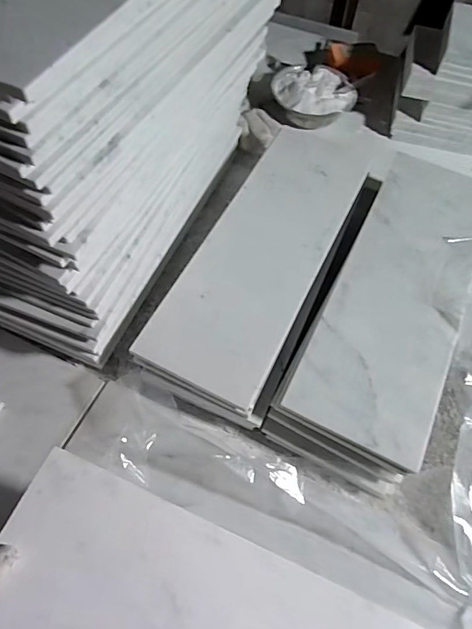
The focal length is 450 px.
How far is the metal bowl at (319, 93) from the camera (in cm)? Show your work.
Opposite edges: (272, 94), (357, 94)
Physical size ≈ 15.9 cm
Apparent size = 357 − 272 = 85 px
Depth = focal length × physical size / apparent size = 450 × 15.9 / 85 = 84.2 cm
